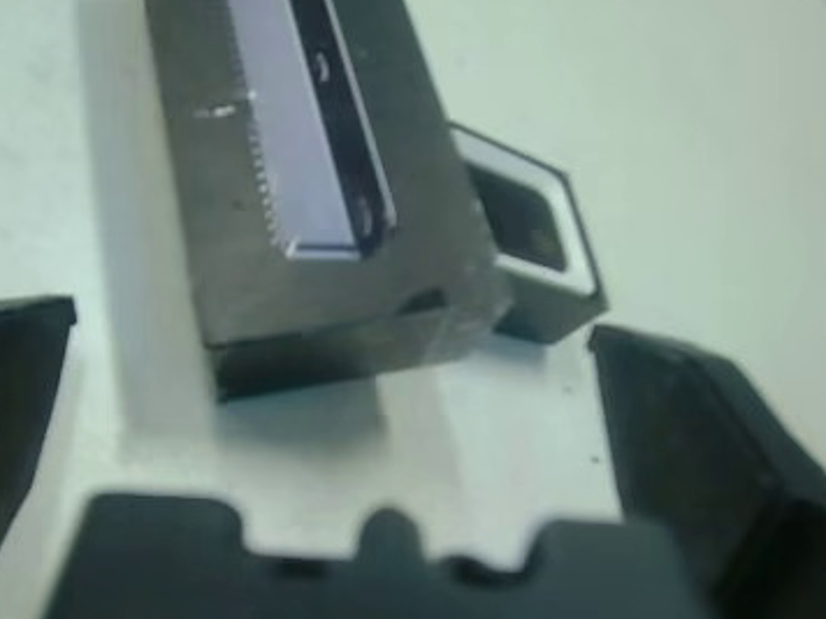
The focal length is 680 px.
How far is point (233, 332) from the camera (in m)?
0.113
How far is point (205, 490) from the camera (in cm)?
12.3
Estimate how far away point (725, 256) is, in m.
0.291
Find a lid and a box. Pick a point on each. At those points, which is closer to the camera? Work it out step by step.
Lid: at (295, 126), depth ≈ 13.2 cm
Box: at (537, 239), depth ≈ 17.8 cm
Compare the depths: 13.2 < 17.8
Closer: lid
